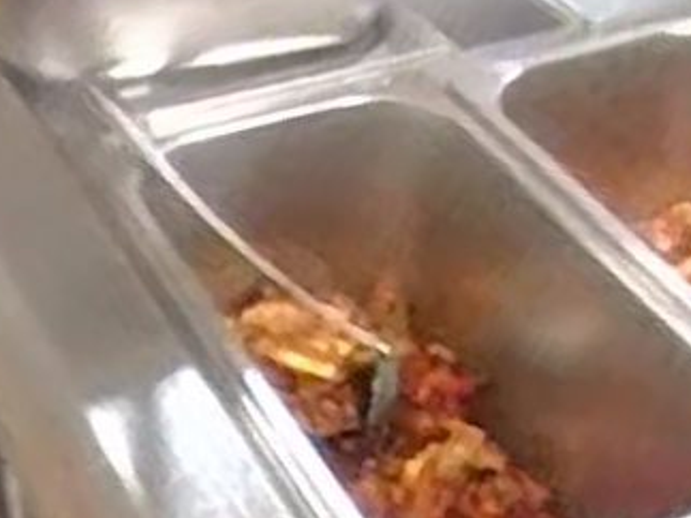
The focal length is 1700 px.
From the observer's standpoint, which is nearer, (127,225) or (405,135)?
(127,225)

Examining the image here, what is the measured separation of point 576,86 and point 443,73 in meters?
0.13

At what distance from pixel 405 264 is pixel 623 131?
0.531 ft

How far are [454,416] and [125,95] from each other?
219 mm

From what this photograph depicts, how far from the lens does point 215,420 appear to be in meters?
0.61

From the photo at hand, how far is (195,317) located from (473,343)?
0.643ft

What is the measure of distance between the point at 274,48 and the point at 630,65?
19.5 cm

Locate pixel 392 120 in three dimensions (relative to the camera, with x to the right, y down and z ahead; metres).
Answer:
(0.022, -0.066, 0.806)

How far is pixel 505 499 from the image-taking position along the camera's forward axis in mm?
745

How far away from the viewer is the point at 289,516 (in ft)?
1.88

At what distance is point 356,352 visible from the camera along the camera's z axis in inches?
31.19

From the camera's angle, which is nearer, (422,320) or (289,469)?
(289,469)

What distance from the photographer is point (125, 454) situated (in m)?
0.59

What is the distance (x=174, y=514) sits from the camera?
22.58 inches

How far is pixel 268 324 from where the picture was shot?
80.0 cm

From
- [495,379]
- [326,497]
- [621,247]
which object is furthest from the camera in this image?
[495,379]

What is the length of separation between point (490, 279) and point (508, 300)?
13 mm

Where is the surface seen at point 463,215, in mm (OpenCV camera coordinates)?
(56, -21, 806)

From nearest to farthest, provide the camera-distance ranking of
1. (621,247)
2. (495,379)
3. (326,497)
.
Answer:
(326,497)
(621,247)
(495,379)

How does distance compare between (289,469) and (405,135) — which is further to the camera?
(405,135)

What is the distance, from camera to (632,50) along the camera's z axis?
897 millimetres

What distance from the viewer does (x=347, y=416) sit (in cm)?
77.9

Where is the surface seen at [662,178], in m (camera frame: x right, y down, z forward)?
(0.169, -0.043, 0.907)
